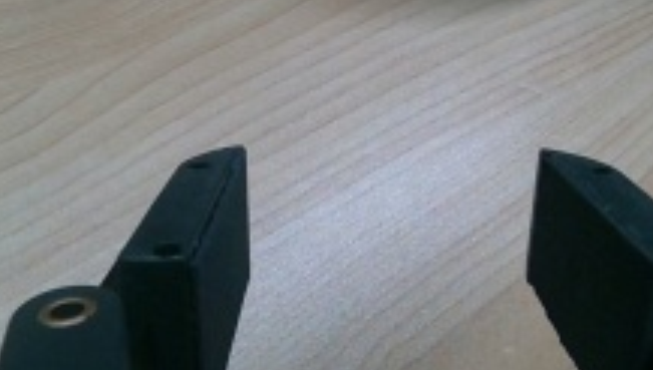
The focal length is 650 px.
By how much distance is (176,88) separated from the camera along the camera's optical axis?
185 mm

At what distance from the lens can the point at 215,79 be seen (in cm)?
18.8

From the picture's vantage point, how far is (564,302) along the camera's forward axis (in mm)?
94

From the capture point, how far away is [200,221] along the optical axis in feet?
0.269

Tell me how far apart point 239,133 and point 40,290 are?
6.3cm

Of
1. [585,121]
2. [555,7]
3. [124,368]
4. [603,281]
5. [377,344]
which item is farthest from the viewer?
[555,7]

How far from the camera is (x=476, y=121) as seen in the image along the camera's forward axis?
18.6 cm

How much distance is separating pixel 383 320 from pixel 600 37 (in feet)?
0.420

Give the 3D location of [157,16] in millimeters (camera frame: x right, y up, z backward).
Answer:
(-53, 53, -202)

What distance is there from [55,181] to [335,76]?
0.271ft

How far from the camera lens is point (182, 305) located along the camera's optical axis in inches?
2.96

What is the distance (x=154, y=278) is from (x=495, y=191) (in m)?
0.118

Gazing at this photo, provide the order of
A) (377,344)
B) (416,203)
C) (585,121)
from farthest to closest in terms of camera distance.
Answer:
(585,121) > (416,203) > (377,344)

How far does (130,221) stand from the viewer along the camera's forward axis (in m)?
0.159

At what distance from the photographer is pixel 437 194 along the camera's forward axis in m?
0.170

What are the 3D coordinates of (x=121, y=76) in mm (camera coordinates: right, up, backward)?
(-59, 31, -186)

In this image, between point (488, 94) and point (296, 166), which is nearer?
point (296, 166)

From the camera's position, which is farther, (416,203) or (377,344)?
(416,203)

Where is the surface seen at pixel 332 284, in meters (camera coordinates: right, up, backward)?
(0.001, -0.023, -0.153)

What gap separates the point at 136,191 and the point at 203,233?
90mm

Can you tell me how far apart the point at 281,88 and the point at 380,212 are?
0.162 feet

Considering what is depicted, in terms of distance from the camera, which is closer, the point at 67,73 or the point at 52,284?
the point at 52,284

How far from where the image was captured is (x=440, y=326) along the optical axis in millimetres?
149
